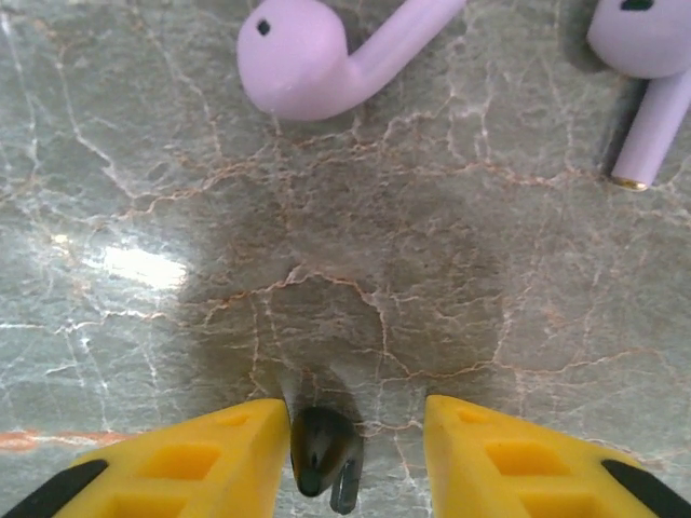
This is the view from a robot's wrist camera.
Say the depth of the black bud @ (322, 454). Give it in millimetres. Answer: Roughly 83 millimetres.
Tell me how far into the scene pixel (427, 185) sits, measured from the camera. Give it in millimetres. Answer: Roughly 72 millimetres.
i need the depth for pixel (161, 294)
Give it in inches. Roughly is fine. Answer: Roughly 3 inches.
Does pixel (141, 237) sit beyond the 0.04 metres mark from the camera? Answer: Yes.
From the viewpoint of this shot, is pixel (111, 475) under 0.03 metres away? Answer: No.
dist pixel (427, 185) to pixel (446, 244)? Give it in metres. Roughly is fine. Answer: Roughly 0.01 metres.
